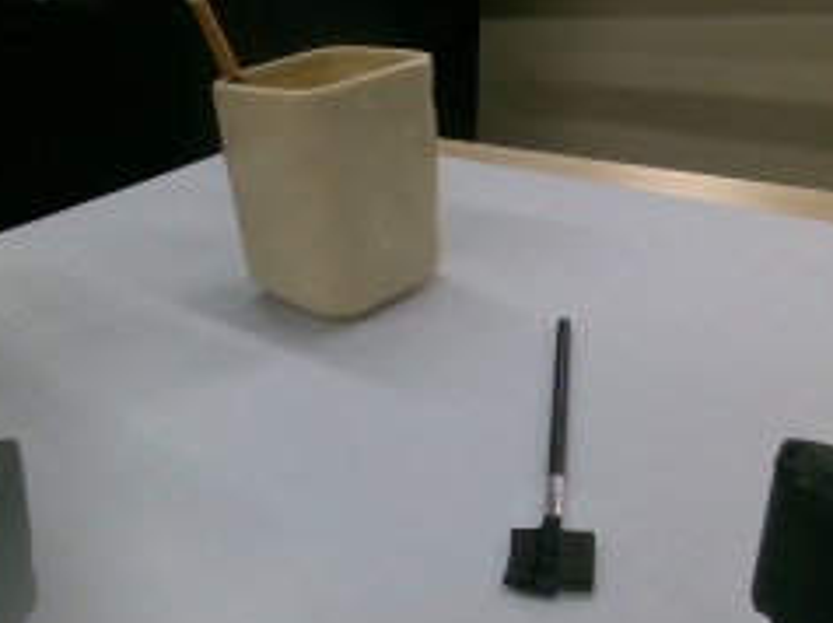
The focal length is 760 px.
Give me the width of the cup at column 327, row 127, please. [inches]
3.8

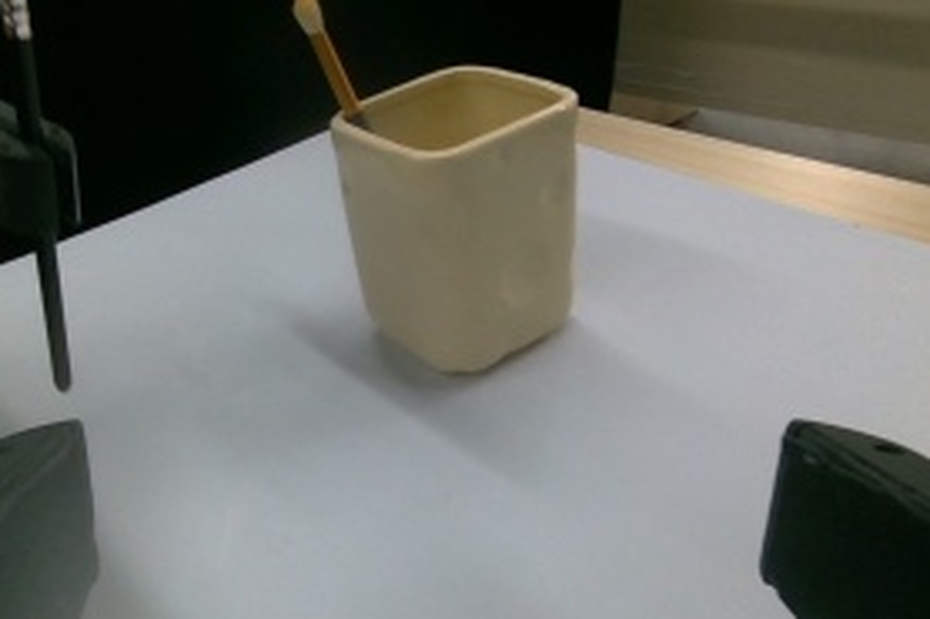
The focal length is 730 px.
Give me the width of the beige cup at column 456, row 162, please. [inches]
3.8

